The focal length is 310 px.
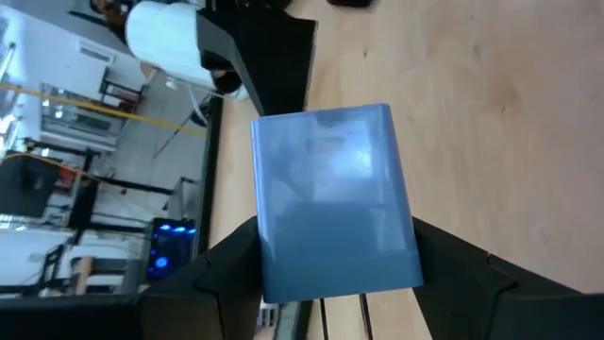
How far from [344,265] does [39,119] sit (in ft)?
19.525

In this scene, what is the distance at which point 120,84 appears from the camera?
5383mm

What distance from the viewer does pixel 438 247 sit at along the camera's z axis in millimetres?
80

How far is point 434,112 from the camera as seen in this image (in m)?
0.221

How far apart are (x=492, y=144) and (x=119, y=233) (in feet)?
9.895

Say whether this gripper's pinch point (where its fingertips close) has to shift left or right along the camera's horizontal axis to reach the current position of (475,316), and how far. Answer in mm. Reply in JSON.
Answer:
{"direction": "right", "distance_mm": 27}

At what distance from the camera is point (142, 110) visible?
577.5 cm

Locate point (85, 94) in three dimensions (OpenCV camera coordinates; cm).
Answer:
(-362.7, -129.7, 501.2)

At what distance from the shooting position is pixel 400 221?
8.7 cm

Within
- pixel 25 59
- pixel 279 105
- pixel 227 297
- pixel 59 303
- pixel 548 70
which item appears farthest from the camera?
pixel 25 59

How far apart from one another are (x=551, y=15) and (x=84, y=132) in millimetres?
5880

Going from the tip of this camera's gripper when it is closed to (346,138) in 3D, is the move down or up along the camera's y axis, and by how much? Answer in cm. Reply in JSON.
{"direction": "up", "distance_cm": 3.0}

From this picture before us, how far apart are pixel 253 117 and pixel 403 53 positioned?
0.260m

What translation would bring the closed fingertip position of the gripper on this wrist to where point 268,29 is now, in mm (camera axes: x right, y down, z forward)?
(-27, -87, 35)

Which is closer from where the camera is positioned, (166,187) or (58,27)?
(166,187)

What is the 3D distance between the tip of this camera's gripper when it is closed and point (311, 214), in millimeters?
25

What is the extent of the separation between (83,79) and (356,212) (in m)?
6.229

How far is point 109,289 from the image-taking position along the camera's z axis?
217.3 centimetres

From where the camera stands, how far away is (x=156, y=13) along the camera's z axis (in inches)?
16.14

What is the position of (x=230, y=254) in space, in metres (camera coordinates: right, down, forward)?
(-0.018, 0.020, 0.075)

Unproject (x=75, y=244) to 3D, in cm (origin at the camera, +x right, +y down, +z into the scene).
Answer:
(-184.0, 57.1, 243.7)

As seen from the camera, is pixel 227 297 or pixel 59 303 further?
pixel 227 297

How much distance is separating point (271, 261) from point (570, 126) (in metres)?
0.171

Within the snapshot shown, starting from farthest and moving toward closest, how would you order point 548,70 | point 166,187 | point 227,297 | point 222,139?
point 166,187, point 222,139, point 548,70, point 227,297

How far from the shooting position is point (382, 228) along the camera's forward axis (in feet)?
0.282

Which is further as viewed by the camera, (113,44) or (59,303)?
(113,44)

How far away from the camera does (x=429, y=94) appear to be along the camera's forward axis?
22.8 cm
